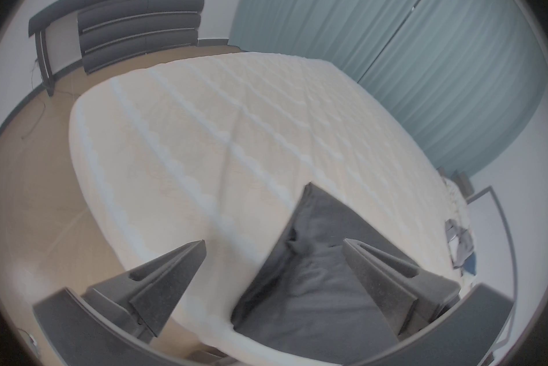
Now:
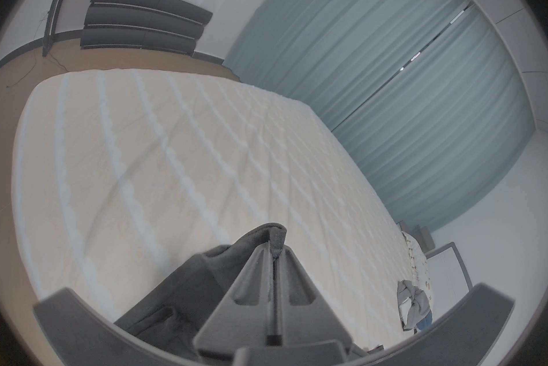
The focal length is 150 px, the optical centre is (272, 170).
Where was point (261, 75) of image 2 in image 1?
[271, 44]
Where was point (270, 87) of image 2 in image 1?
[284, 53]
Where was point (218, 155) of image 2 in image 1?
[289, 114]
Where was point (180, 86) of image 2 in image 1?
[229, 65]
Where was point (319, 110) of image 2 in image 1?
[340, 65]
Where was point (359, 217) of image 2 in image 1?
[404, 159]
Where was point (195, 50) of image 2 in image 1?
[199, 38]
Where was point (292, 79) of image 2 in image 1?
[305, 40]
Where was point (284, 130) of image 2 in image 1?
[323, 88]
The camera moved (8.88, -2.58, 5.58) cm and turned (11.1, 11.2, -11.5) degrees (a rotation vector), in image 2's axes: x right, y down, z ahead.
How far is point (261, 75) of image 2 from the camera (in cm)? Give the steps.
Same point in image 1: (271, 44)
Lens distortion: too large to triangulate
Depth ~ 160.8 cm
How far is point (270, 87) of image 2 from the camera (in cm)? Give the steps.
Same point in image 1: (284, 53)
Lens distortion: too large to triangulate
Depth ~ 160.3 cm
